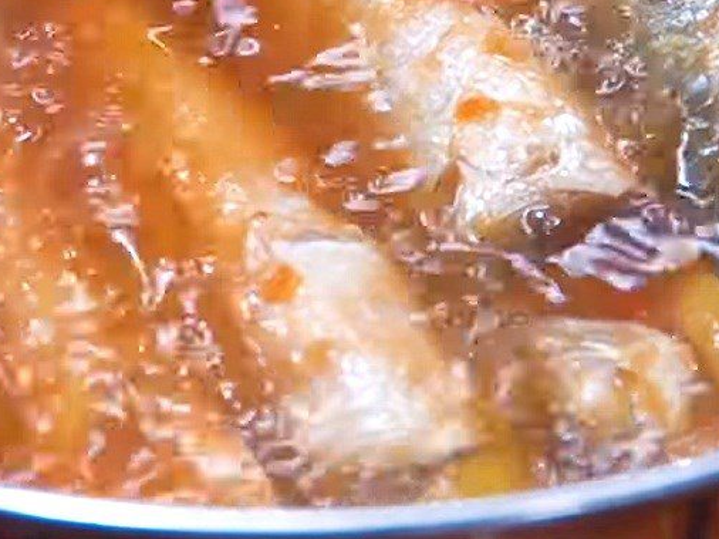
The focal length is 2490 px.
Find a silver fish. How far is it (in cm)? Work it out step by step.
Location: (294, 273)
Opposite edges: (107, 0), (426, 465)
Span in pixels = √((426 - 107)² + (465 - 0)²) = 564 px
Actual span ≈ 8.9 cm
Distance = focal length · actual span / span in pixels = 2490 · 8.9 / 564 = 39.3 cm
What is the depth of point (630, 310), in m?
0.394
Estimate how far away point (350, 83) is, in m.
0.424
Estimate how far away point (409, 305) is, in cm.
39.2
